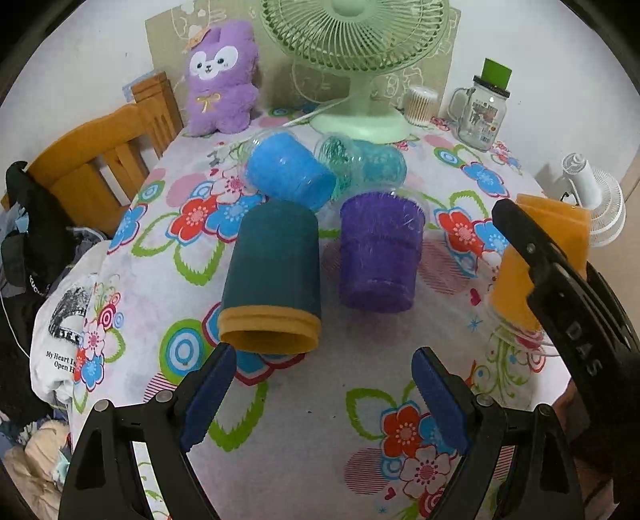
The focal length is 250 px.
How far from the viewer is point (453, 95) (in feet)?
1.202

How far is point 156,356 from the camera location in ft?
0.548

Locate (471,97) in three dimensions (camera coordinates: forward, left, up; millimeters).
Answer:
(281, -261, 317)

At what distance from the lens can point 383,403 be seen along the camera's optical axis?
6.13 inches

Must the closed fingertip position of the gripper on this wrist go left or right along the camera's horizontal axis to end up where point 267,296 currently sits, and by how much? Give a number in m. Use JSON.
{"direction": "left", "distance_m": 0.031}

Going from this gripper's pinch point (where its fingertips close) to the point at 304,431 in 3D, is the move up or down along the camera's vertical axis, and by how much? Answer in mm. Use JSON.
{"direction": "down", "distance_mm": 70}

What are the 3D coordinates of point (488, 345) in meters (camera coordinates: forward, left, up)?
(0.174, -0.145, -0.058)

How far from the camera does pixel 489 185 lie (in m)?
0.291

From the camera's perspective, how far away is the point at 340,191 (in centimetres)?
22.4

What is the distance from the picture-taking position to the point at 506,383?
6.12 inches

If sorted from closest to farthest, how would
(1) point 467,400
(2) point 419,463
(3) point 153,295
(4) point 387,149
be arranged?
(1) point 467,400 < (2) point 419,463 < (3) point 153,295 < (4) point 387,149

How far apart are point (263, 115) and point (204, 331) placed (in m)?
0.407

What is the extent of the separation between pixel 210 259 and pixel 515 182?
0.476 metres

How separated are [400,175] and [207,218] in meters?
0.213

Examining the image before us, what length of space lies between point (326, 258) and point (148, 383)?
19.3cm

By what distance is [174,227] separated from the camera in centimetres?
23.9

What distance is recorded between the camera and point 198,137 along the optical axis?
1.155 feet

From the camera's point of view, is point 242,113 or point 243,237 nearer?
point 243,237

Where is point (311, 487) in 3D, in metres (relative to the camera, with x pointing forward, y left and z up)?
(0.124, 0.007, -0.143)

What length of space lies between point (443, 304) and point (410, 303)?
0.186 feet

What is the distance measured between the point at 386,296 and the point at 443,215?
161mm

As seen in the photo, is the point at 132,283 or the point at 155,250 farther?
the point at 155,250

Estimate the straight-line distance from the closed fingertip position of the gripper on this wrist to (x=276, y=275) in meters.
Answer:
0.048

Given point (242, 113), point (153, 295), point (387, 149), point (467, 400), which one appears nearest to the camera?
point (467, 400)

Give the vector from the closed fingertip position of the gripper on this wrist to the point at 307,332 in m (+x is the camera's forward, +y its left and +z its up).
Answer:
(0.008, 0.008, 0.004)

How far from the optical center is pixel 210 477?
0.122 metres

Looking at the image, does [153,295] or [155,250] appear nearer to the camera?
[153,295]
